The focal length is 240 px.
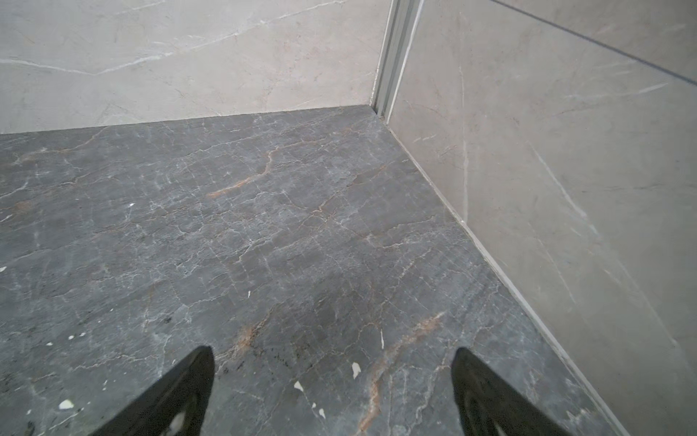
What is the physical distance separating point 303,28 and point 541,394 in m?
0.496

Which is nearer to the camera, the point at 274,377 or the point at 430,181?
the point at 274,377

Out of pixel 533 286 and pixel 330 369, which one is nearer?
pixel 330 369

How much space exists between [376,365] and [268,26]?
42.9cm

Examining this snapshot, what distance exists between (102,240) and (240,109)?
27.3 cm

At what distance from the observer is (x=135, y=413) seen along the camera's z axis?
0.208 ft

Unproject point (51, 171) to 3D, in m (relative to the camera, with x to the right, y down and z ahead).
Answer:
(-0.340, -0.054, 0.294)

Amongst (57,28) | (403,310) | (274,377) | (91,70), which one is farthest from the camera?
(91,70)

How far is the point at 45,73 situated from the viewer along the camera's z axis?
31.3cm

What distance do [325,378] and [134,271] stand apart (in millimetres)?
200

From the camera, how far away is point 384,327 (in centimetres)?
22.5

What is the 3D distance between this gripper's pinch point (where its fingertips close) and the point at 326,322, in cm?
13.4

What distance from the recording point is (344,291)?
0.793ft

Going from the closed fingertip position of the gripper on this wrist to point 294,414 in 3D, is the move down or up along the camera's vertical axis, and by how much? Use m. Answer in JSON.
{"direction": "down", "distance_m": 0.085}

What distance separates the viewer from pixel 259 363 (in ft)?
0.651

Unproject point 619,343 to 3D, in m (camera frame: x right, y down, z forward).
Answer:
(0.273, 0.110, 0.232)

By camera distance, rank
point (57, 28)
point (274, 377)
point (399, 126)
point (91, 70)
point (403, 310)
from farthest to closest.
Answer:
point (399, 126), point (91, 70), point (57, 28), point (403, 310), point (274, 377)

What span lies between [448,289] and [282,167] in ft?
0.817

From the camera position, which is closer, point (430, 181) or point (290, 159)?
point (290, 159)

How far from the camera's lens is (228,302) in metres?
0.225

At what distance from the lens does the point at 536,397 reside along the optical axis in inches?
8.01

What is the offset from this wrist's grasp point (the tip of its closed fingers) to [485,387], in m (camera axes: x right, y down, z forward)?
(0.047, -0.003, -0.021)

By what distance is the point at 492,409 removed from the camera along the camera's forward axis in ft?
0.230

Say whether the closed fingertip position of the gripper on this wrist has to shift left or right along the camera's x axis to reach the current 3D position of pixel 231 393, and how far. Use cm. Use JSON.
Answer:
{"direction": "left", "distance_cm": 7.5}

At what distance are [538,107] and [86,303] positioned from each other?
47.4cm

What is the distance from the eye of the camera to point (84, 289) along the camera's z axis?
0.716ft

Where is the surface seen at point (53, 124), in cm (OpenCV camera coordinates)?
(-39.6, -12.6, 34.6)
